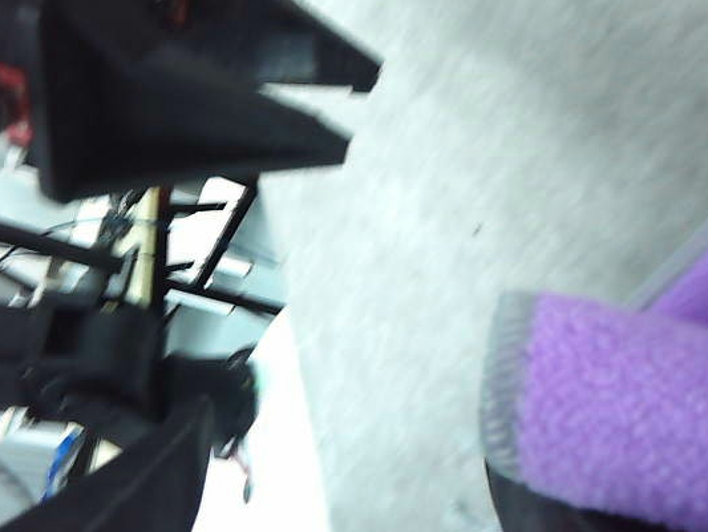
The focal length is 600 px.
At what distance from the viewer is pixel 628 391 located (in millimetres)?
76

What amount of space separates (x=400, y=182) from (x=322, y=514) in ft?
0.585

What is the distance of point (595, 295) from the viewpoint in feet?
0.660

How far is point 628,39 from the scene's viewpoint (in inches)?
8.74

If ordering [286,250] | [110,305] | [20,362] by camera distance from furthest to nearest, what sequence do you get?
[286,250]
[110,305]
[20,362]

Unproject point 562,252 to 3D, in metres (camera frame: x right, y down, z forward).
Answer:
(0.075, -0.005, 0.219)

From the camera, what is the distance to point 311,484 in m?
0.320

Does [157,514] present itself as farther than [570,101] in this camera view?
No

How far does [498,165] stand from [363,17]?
23.7 cm

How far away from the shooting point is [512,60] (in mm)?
277

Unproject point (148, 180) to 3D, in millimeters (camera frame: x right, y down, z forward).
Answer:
(-62, -26, 180)

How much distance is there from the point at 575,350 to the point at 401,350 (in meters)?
0.207

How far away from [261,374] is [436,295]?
191 millimetres

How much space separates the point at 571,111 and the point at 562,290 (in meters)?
0.073

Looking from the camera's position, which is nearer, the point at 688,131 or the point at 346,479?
the point at 688,131

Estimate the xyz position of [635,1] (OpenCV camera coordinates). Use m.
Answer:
(0.103, -0.097, 0.224)

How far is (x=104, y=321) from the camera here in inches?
14.58

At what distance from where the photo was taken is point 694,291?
0.138 m

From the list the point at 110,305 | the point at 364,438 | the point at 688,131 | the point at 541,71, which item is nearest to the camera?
the point at 688,131

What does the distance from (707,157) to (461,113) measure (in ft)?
0.445

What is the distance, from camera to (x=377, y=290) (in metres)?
0.319

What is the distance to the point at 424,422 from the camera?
0.256m

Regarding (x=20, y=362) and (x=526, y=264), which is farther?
(x=20, y=362)
